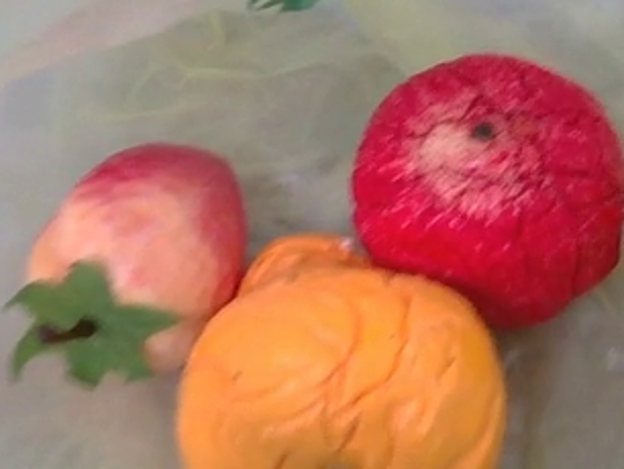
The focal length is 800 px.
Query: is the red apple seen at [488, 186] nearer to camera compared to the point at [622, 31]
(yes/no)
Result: Yes.
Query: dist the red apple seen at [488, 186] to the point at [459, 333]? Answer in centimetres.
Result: 3.3 cm.
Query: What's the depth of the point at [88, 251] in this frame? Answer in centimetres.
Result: 18.3 cm.
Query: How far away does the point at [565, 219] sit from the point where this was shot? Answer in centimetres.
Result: 16.8 cm.
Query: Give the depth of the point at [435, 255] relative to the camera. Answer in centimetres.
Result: 17.4 cm.
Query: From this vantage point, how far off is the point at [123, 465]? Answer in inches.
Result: 8.0 in.
